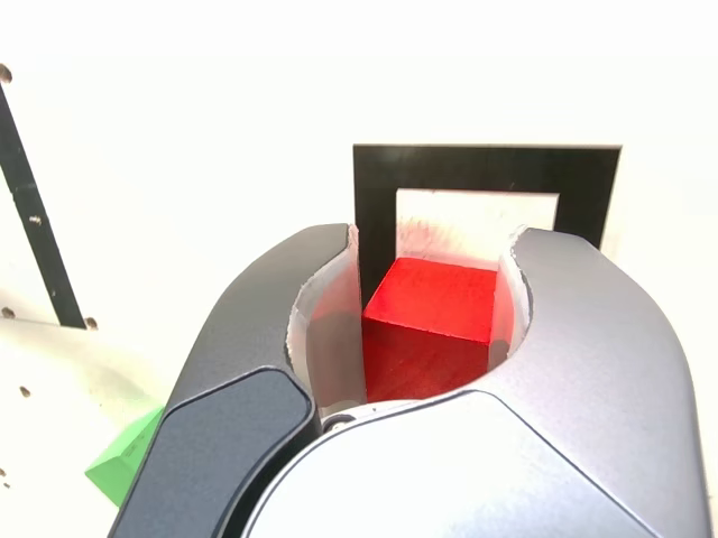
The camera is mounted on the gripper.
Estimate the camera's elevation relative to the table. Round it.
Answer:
0.17 meters
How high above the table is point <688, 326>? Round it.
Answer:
0.00 meters
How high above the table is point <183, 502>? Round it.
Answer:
0.14 meters
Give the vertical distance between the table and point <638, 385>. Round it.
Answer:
0.12 meters
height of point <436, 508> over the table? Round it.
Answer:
0.14 meters
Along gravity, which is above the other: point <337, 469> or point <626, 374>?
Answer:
point <337, 469>
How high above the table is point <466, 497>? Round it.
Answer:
0.14 meters
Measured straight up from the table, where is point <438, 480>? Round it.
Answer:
0.14 meters
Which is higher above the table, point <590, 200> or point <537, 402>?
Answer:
point <537, 402>
